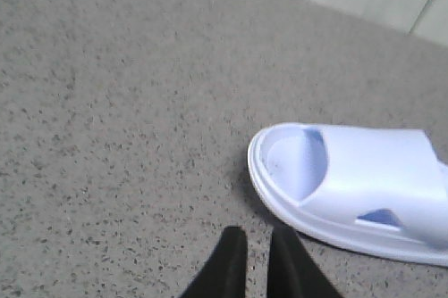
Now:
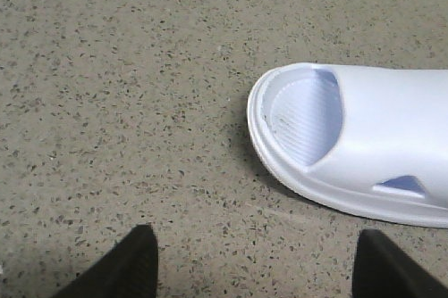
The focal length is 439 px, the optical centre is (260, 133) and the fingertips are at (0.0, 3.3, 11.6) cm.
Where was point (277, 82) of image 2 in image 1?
[272, 136]
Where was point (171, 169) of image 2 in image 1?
[182, 205]
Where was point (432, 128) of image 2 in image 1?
[402, 171]
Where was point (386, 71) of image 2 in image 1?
[363, 131]
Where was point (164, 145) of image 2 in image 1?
[177, 186]
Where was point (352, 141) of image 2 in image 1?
[336, 181]
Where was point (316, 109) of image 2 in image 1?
[306, 158]
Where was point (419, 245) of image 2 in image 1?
[400, 277]
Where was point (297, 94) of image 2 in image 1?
[289, 146]
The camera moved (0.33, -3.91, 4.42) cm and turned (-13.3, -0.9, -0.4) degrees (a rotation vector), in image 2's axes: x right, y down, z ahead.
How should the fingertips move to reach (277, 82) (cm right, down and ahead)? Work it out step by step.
In image 1: (272, 136)
Lens distortion: small
Corrected for the turn = (272, 136) rotated by (13.3, 0.9, 0.4) degrees = (280, 32)
Shift in y = 32 − 82 = -50 px
Pixels from centre = 32 − 133 = -101 px
Depth = (focal length × move down − pixels from centre × move ahead) / shift = (439 × (-3.91) − (-101) × 4.42) / (-50) = (-1716.49 − (-446.42)) / (-50) = -1270.07 / (-50) = 25.4 cm
Right of the camera = (x − centre x) × depth / focal length = (277 − 260) × 25.4 / 439 = 1.0 cm
Down from the camera = (y − centre y) × depth / focal length = (82 − 133) × 25.4 / 439 = -3.0 cm
From the fingertips = (right, down, depth) − fingertips = (1.0, -3.0, 25.4) − (0.0, 3.3, 11.6) = (1.0, -6.3, 13.8) cm
Would the fingertips close on that exact spot? no
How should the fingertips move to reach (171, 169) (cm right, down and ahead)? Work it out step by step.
In image 1: (182, 205)
Lens distortion: small
Corrected for the turn = (182, 205) rotated by (13.3, 0.9, 0.4) degrees = (190, 102)
Shift in y = 102 − 169 = -67 px
Pixels from centre = 102 − 133 = -31 px
Depth = (focal length × move down − pixels from centre × move ahead) / shift = (439 × (-3.91) − (-31) × 4.42) / (-67) = (-1716.49 − (-137.02)) / (-67) = -1579.47 / (-67) = 23.6 cm
Right of the camera = (x − centre x) × depth / focal length = (171 − 260) × 23.6 / 439 = -4.8 cm
Down from the camera = (y − centre y) × depth / focal length = (169 − 133) × 23.6 / 439 = 1.9 cm
From the fingertips = (right, down, depth) − fingertips = (-4.8, 1.9, 23.6) − (0.0, 3.3, 11.6) = (-4.8, -1.4, 12.0) cm
Would the fingertips close on that exact spot? no
